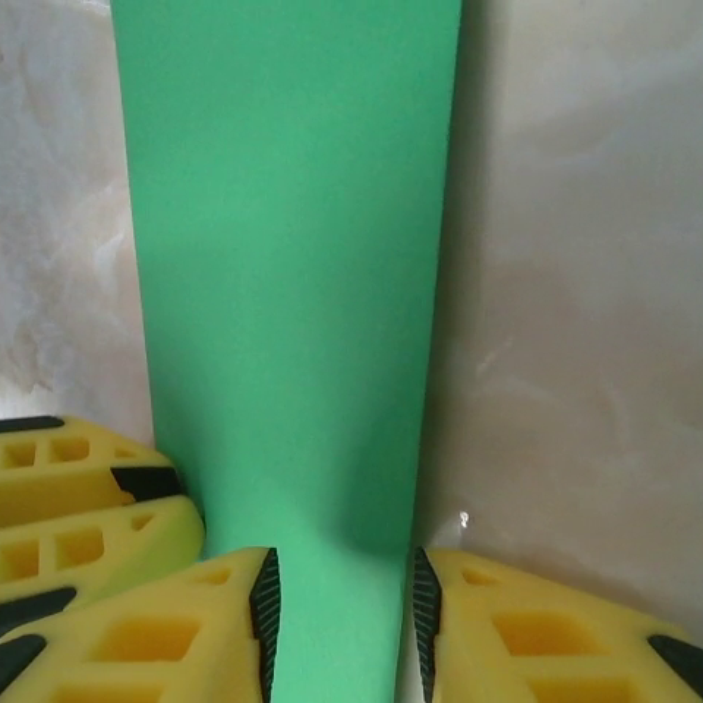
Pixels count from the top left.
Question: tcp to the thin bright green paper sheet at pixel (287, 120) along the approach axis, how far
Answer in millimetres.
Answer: Approximately 38 mm.

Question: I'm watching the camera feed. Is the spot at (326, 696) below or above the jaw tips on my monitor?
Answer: Below.

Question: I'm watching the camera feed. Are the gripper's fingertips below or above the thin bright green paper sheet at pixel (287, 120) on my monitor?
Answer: Below.

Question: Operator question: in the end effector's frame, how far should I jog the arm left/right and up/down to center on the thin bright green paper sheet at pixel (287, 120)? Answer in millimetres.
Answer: Left by 10 mm and up by 66 mm.

